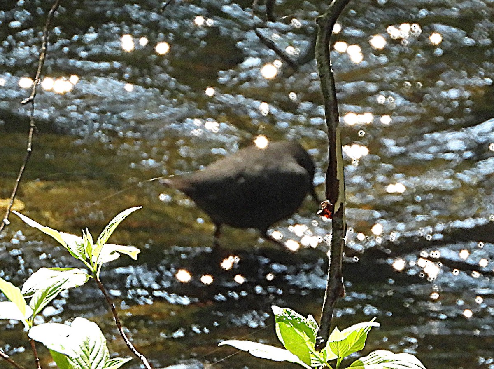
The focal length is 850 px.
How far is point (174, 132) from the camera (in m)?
1.00
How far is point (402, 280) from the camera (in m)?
0.80
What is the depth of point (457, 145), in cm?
98.3
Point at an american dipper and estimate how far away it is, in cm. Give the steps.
Position in the image: (252, 187)
Endpoints: (166, 184), (313, 173)
Size in pixels = sqrt((313 - 166)^2 + (184 - 173)^2) = 147 px
Actual size ≈ 14.0 cm
Distance from the camera = focal length * actual size / size in pixels = 850 * 14.0 / 147 = 81.0 cm
